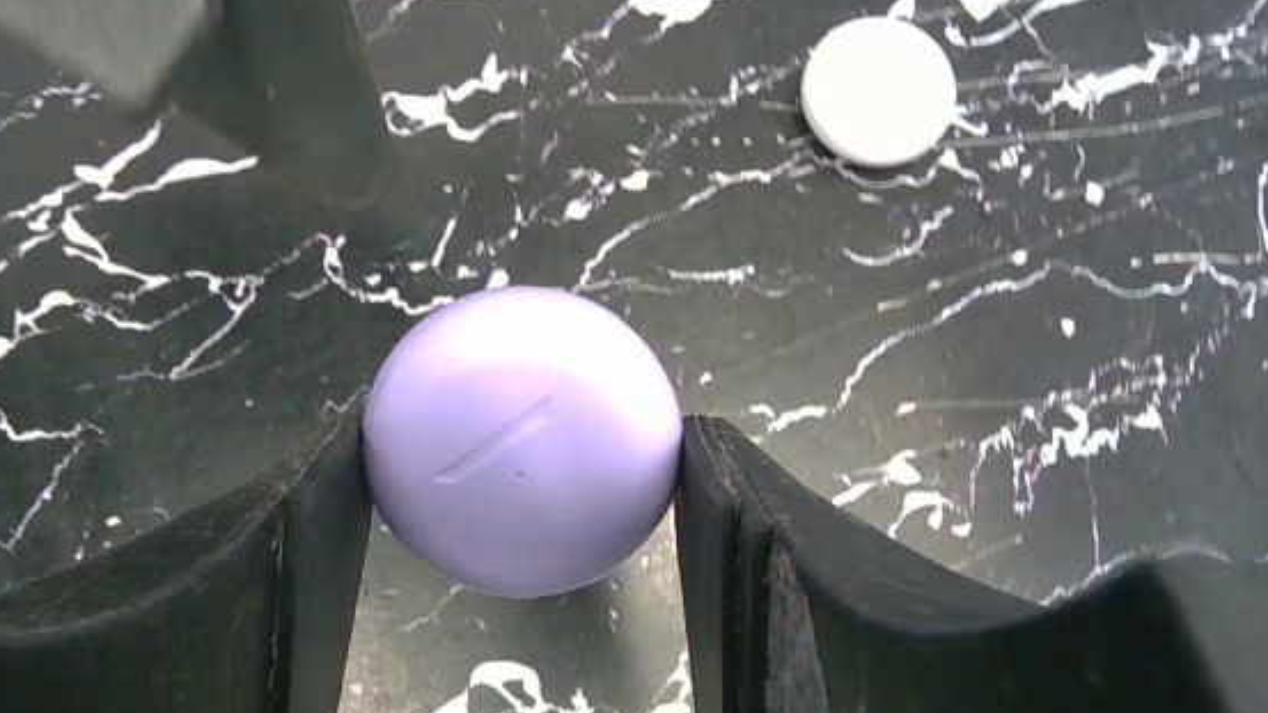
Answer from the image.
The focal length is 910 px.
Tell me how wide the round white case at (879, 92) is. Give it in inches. 2.0 inches
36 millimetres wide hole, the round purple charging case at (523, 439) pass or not No
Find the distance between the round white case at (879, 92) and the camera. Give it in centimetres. 29.3 centimetres
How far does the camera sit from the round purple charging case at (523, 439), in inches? 5.0 inches
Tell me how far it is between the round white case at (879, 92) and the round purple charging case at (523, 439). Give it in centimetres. 21.6 centimetres
